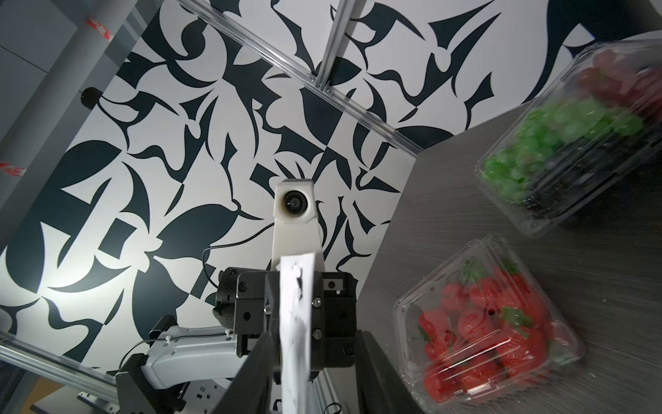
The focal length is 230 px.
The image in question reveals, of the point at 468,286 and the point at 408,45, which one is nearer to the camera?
the point at 468,286

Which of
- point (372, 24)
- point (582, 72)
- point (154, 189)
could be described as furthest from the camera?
point (154, 189)

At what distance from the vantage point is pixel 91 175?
642 millimetres

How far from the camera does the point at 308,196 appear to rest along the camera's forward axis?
186 millimetres

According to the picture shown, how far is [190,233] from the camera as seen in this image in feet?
2.253

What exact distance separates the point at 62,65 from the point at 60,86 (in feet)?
0.441

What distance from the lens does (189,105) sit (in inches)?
27.59

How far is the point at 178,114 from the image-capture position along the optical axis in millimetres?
693

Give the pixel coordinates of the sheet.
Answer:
[296,323]

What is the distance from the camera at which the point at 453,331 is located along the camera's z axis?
30.5cm

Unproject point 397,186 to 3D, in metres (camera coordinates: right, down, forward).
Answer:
(0.283, -0.077, 0.831)

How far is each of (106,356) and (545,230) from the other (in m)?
0.984

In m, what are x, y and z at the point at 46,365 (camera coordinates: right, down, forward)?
(-0.695, 0.371, 0.588)

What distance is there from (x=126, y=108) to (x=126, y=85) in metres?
0.064

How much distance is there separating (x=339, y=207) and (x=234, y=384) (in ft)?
2.393

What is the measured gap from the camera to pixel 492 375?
249mm

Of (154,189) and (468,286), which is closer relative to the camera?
(468,286)

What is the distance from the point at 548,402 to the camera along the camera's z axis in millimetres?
240
